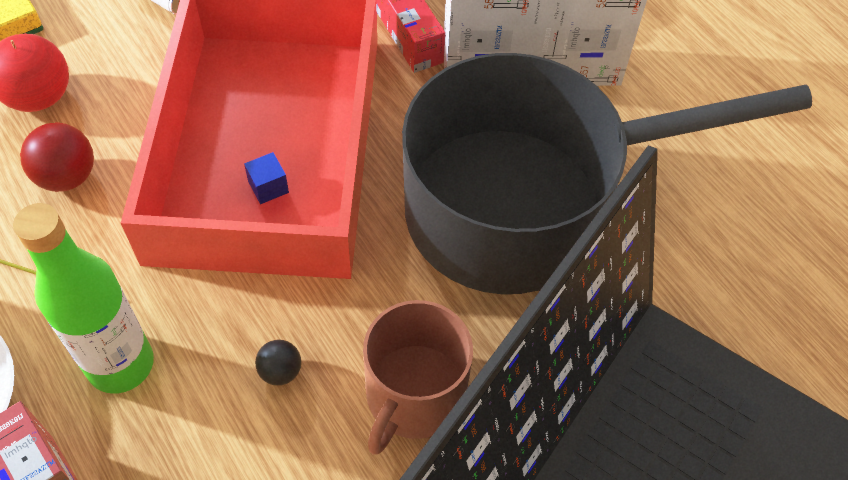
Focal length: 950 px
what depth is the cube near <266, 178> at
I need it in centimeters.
It's roughly 91.4 centimeters from the lens.
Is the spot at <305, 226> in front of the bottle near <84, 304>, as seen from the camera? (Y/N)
N
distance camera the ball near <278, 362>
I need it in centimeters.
Depth: 80.9 centimeters.
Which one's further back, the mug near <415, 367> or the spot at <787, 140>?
The spot at <787, 140> is deeper.
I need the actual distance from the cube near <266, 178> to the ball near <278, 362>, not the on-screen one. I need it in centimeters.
Estimated: 19.6 centimeters.
